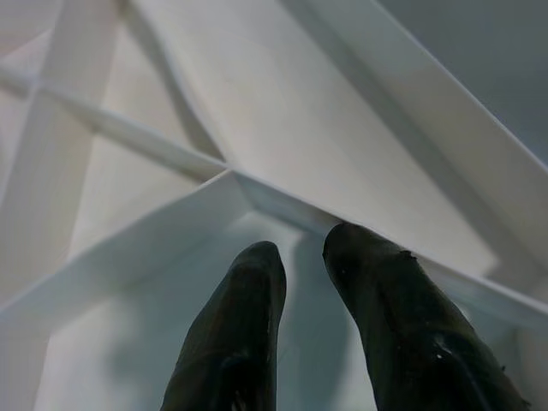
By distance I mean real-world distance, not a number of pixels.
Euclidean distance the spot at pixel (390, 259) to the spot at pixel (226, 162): 7.6 cm.
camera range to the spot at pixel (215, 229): 11.9 cm.
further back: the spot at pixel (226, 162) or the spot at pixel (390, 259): The spot at pixel (226, 162).
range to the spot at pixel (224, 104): 14.3 cm.
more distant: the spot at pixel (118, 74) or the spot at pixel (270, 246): The spot at pixel (118, 74).
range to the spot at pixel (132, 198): 13.1 cm.
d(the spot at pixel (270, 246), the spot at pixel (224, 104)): 7.6 cm.
